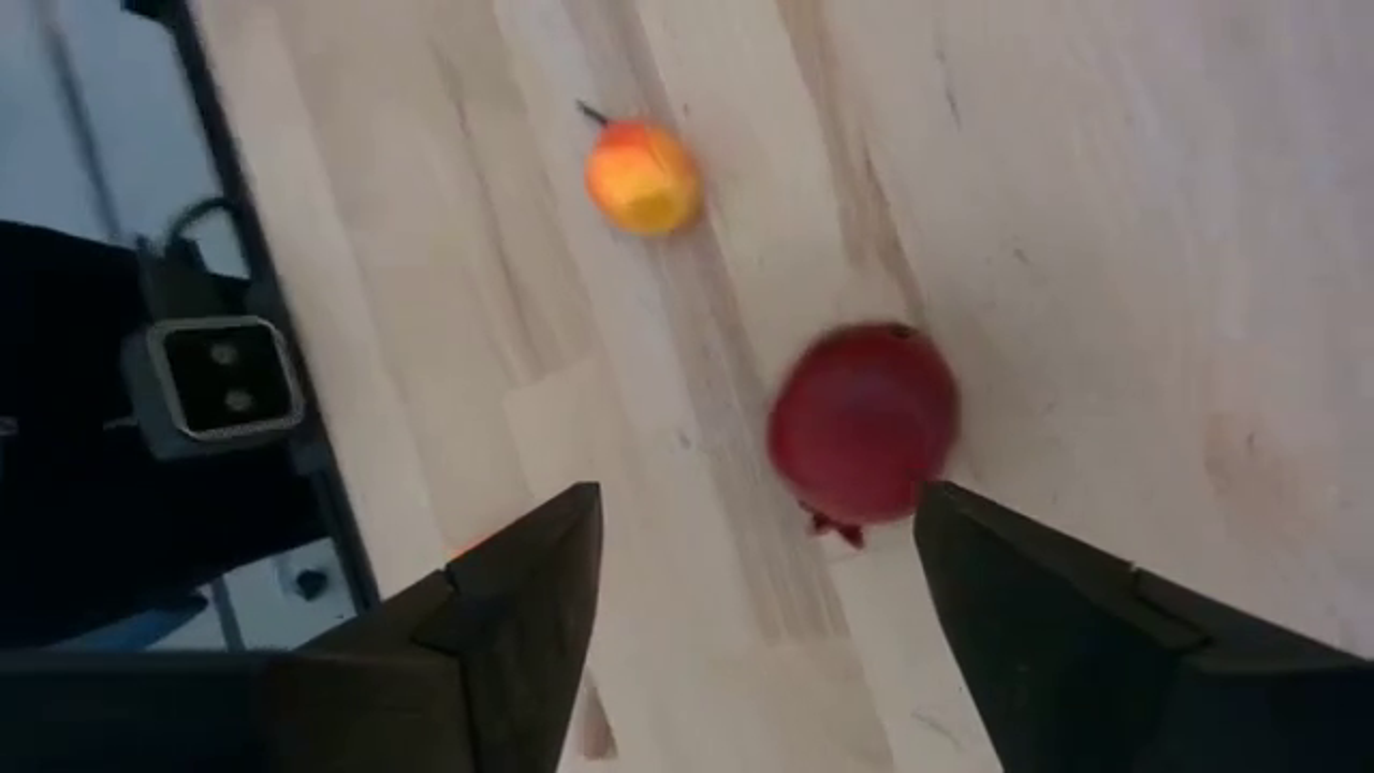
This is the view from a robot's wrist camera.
After mirroring the image horizontally, which of the two has the smaller x coordinate, the small round orange toy fruit at x=640, y=170 or the dark red fruit at x=866, y=409?
A: the small round orange toy fruit
B: the dark red fruit
B
Quick one: tapping the small round orange toy fruit at x=640, y=170 to move it nearer the dark red fruit at x=866, y=409. right or left side, as seen in the image?
A: left
B: right
A
If y coordinates were measured upward from the bottom edge of the photo, which of the dark red fruit at x=866, y=409 or the small round orange toy fruit at x=640, y=170 would have the larger y?
A: the small round orange toy fruit
B: the dark red fruit
A
